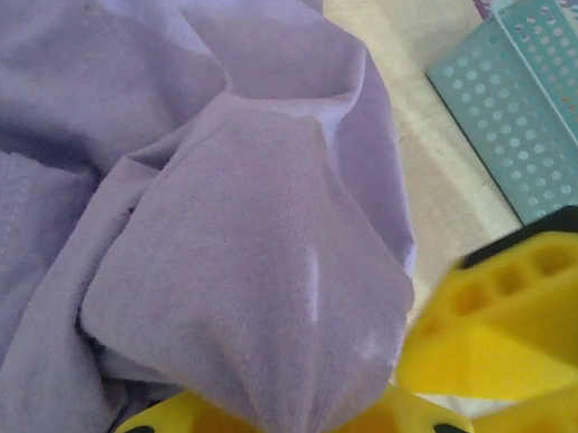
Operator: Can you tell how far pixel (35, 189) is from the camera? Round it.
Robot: 14 cm from the camera.
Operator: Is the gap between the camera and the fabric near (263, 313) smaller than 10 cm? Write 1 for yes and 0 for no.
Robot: 1
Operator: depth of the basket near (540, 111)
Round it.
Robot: Looks like 38 cm.
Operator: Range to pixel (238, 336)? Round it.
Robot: Maybe 6 cm.
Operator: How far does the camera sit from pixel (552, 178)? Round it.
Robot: Roughly 40 cm.
